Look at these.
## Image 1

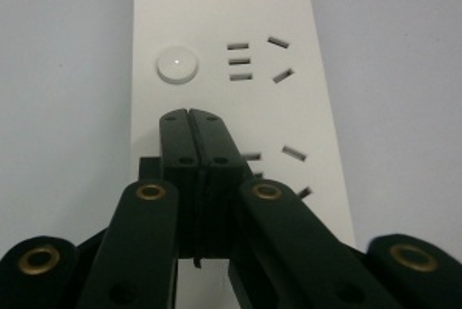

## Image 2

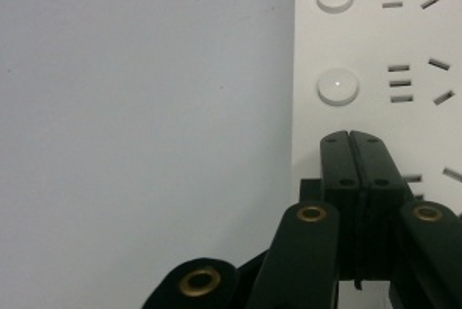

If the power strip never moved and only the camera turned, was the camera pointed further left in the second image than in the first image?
Yes
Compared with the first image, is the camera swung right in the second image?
No
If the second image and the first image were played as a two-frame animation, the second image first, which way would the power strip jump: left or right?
Left
